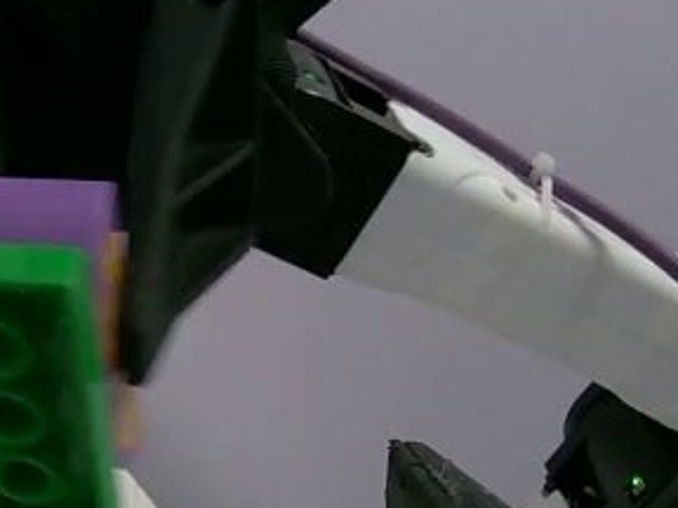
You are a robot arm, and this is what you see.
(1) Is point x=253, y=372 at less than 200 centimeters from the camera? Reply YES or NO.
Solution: YES
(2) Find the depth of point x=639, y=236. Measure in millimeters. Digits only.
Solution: 381
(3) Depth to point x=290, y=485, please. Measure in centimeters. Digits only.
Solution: 81.1
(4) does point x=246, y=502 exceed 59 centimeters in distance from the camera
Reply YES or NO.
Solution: YES
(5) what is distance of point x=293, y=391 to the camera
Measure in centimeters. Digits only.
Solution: 79.9
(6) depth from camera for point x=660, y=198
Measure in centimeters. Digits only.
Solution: 73.0
